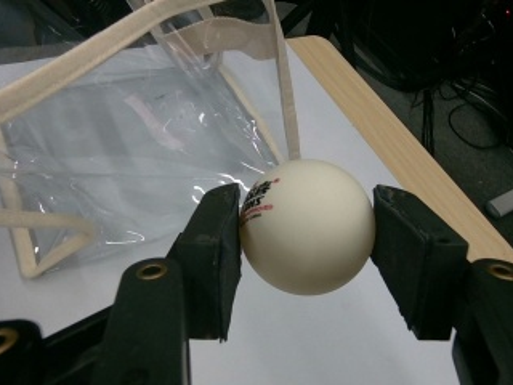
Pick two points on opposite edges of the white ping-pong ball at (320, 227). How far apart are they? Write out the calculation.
True span ≈ 3.5 cm
Edges: (241, 227), (374, 227)
Apparent span = 374 - 241 = 133 px
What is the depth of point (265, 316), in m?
0.283
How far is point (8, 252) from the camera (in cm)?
26.8
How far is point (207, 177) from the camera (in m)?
0.344
